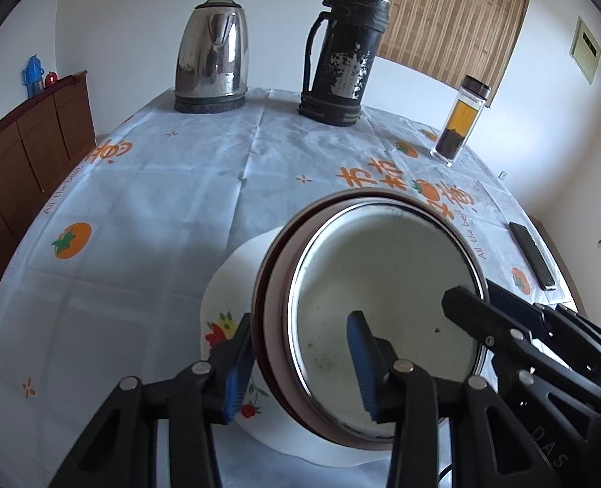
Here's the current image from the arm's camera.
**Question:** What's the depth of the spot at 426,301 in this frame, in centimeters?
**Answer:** About 12.9 centimeters.

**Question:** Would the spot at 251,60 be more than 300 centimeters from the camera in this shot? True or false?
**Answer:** False.

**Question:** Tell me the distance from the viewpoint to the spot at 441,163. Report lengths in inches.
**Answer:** About 19.1 inches.

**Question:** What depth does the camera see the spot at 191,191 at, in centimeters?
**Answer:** About 27.1 centimeters.

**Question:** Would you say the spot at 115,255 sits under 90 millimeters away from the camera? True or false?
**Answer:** False.

